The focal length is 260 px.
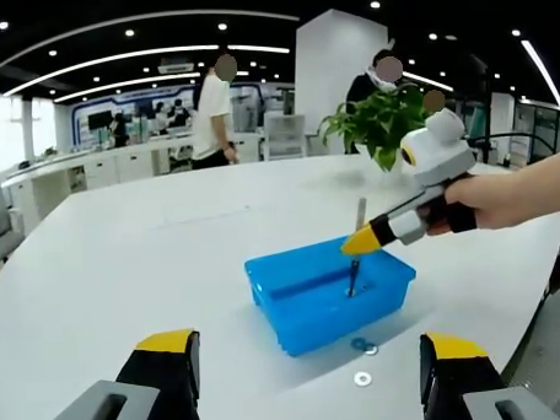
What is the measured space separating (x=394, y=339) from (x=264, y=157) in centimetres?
289.1

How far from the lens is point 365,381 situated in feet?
0.616

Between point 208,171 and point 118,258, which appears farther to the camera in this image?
point 208,171

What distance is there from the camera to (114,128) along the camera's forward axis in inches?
174.96

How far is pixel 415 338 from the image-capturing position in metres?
0.226

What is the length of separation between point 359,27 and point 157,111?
4.080 metres

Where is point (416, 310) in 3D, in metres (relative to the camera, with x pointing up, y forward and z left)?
(-0.124, 0.267, -0.164)

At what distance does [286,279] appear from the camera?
322 mm

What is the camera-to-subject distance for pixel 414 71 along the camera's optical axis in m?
3.778

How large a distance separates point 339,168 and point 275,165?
279mm

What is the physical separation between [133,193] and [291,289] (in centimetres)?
73.6

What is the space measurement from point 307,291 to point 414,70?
497.3 cm

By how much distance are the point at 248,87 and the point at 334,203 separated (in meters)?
4.789

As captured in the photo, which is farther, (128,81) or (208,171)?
(128,81)

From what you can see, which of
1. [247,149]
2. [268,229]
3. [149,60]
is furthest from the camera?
[149,60]

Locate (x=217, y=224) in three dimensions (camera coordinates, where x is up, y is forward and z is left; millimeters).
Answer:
(-30, 545, 133)

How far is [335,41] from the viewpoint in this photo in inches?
106.79

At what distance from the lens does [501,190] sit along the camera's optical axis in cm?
18.6

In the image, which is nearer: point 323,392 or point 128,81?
point 323,392

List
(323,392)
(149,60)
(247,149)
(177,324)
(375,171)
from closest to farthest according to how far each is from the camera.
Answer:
(323,392)
(177,324)
(375,171)
(247,149)
(149,60)

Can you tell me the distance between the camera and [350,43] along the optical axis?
9.063 feet

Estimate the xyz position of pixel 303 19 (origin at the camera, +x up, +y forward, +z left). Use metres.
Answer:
(2.878, 3.123, -0.263)

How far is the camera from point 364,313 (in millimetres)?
243
